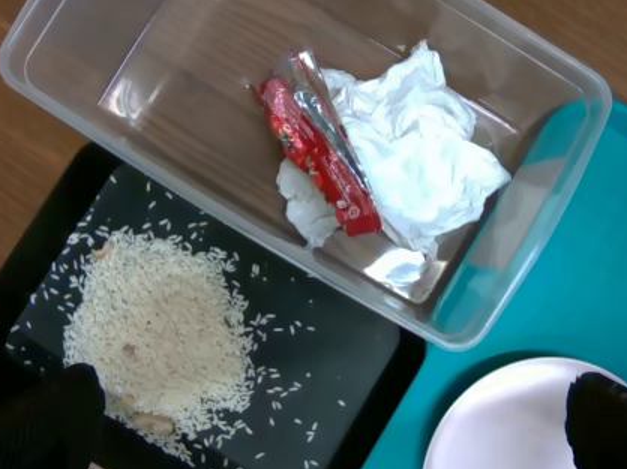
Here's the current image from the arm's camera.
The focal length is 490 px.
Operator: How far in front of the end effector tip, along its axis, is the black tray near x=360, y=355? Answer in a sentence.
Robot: That'd be 8.3 in.
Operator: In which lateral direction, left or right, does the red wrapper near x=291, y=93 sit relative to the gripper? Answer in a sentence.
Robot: Pretty sure it's left.
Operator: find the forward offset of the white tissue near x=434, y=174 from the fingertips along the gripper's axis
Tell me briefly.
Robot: 10.1 in more.
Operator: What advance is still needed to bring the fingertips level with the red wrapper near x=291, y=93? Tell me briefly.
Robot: About 10.1 in, forward only.
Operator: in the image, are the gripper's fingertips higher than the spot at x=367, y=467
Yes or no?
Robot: Yes.
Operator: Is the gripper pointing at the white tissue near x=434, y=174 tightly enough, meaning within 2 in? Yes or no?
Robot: No
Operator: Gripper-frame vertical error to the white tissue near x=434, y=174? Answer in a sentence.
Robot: Move the gripper 2.0 in down.
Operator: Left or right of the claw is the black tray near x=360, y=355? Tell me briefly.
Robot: Right, as far as I can tell.
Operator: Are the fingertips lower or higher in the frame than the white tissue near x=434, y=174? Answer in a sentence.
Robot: In the frame, the fingertips appear lower than the white tissue near x=434, y=174.
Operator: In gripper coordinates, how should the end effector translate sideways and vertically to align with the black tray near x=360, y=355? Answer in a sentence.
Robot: Go 0.7 in right and 7.0 in down.
